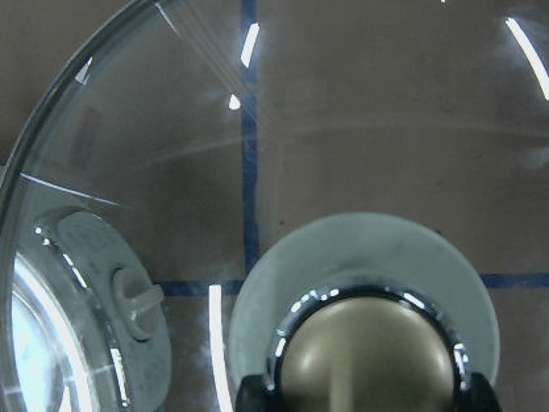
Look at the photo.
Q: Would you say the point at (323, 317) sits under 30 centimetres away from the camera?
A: yep
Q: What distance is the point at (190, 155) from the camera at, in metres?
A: 0.375 metres
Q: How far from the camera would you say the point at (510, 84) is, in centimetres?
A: 35.7 centimetres
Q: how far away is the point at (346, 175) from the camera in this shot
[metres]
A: 0.399 metres
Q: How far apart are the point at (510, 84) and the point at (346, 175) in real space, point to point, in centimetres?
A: 11.5 centimetres
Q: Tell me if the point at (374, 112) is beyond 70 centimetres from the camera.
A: nope
